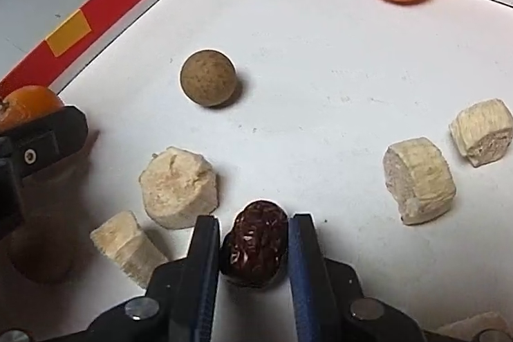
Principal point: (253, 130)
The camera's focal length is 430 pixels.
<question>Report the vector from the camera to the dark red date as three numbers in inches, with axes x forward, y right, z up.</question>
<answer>[4.7, 0.1, -1.3]</answer>
